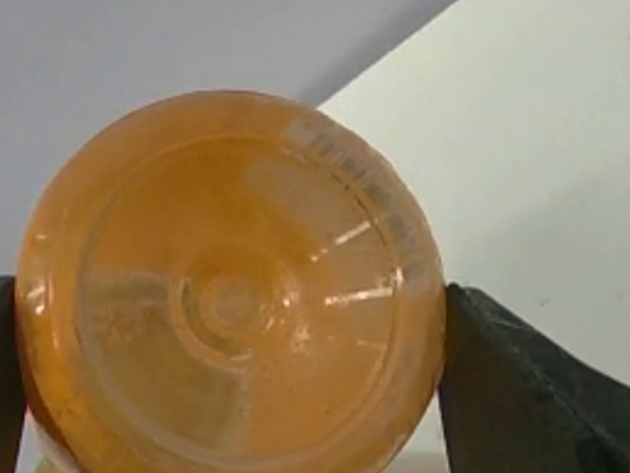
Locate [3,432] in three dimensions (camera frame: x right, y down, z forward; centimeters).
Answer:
(-4.2, 2.6, 12.8)

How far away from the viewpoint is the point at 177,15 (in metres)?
0.61

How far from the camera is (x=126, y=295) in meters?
0.13

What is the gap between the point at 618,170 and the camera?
49.1 centimetres

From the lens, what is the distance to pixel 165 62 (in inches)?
26.06

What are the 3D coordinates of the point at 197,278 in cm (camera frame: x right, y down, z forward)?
(-1.7, 0.6, 13.7)

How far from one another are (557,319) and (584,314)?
0.02m

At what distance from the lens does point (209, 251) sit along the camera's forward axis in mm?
138

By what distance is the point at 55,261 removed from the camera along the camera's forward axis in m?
0.13

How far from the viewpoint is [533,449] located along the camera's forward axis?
0.10 metres

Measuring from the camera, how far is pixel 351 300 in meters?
0.14

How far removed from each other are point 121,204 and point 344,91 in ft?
1.90

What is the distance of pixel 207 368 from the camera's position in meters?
0.13

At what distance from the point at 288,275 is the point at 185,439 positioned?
0.091 feet

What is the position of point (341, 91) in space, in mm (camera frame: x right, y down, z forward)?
(19, -106, 704)

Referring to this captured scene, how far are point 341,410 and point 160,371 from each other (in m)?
0.03

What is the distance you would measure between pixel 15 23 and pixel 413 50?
0.853ft

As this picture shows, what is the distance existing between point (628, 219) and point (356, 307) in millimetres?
378
